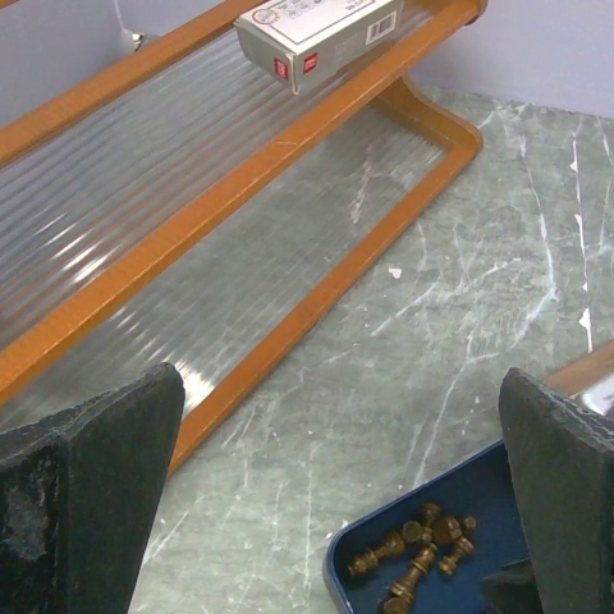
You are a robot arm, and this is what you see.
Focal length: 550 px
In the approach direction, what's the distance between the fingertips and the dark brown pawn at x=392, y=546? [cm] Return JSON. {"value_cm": 3.1}
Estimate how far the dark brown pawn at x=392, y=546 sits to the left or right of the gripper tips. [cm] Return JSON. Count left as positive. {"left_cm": -2.6}
